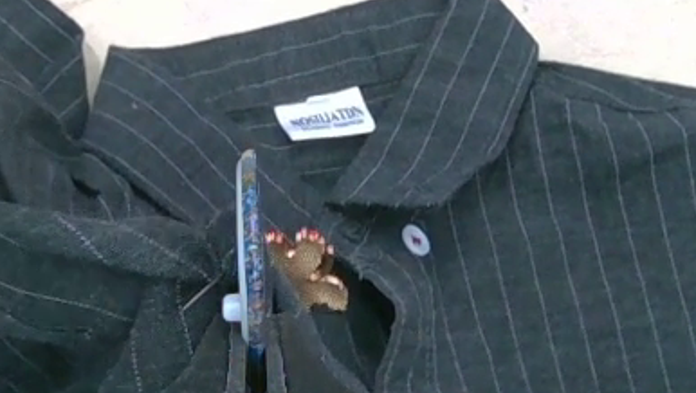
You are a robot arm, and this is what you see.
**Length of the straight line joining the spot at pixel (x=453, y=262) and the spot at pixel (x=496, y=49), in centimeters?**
8.1cm

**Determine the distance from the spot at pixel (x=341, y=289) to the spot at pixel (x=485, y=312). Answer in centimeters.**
4.9cm

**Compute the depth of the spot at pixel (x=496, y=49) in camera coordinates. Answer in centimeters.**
29.5cm

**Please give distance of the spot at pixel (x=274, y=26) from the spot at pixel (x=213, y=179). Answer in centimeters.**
7.0cm

